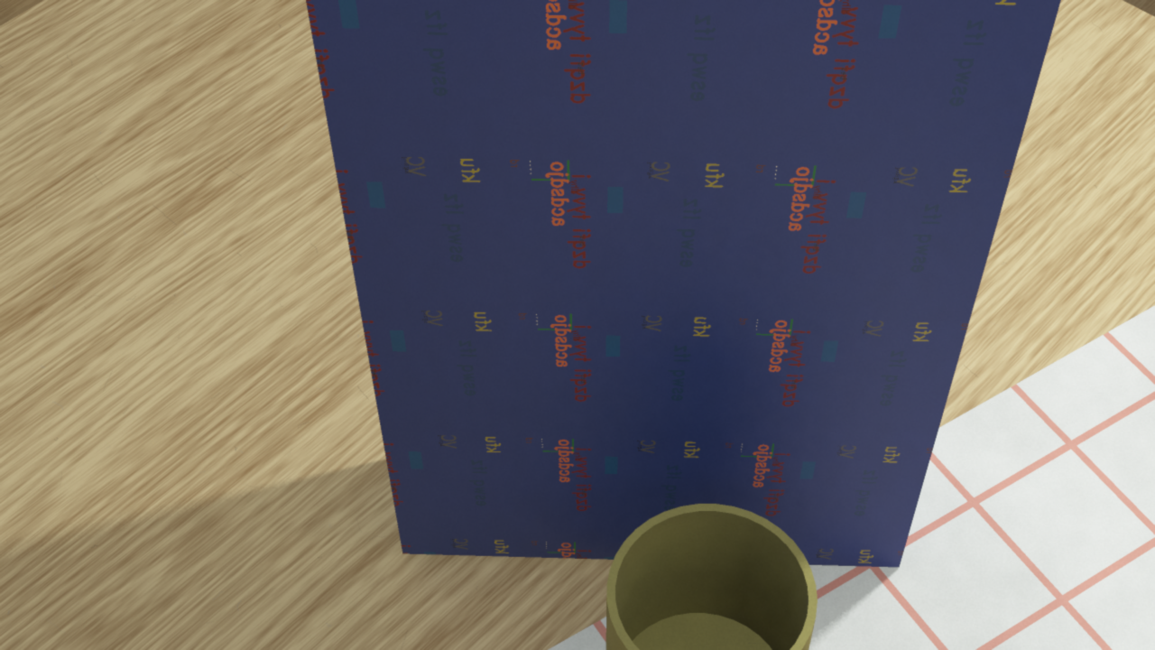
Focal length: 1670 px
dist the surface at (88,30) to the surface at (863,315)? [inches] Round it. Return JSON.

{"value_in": 20}

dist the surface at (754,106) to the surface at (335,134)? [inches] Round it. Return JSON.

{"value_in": 5}

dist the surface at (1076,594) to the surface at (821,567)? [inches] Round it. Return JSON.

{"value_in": 4}

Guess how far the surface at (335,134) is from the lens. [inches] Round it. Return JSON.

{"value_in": 19}

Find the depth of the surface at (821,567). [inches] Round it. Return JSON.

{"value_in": 26}

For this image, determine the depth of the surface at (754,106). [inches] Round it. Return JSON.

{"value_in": 19}

